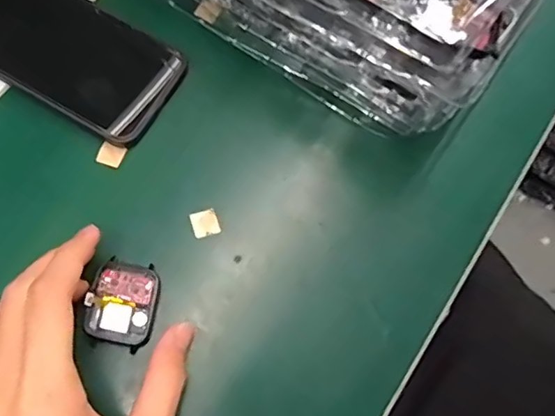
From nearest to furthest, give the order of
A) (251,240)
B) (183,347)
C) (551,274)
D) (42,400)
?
1. (42,400)
2. (183,347)
3. (251,240)
4. (551,274)

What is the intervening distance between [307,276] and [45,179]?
172mm

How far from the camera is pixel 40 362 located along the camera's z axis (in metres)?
0.220

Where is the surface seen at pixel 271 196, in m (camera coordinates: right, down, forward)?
(-0.005, -0.007, 0.335)

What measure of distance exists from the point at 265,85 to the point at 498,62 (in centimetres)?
13.6

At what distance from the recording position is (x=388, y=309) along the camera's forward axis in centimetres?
32.4

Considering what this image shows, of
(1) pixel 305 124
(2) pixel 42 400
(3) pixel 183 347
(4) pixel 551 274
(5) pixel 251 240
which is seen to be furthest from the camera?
(4) pixel 551 274

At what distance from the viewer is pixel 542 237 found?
3.825 feet

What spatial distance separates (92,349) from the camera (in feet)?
0.934

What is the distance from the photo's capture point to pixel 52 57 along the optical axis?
32.5cm

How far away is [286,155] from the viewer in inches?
13.62

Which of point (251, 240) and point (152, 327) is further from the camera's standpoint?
point (251, 240)

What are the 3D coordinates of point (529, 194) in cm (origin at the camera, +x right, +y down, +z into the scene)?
(48.2, -2.9, 116.1)

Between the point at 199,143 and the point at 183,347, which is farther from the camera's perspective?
the point at 199,143

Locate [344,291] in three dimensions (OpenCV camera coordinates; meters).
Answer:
(0.036, 0.048, 0.323)

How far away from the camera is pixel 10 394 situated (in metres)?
0.216

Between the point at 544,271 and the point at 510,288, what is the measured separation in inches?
27.01

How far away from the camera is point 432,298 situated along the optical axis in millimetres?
328

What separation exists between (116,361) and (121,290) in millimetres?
38

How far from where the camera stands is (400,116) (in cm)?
34.0

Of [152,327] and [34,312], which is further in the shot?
[152,327]

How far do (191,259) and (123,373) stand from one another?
0.074 meters

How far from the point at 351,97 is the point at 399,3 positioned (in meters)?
0.077
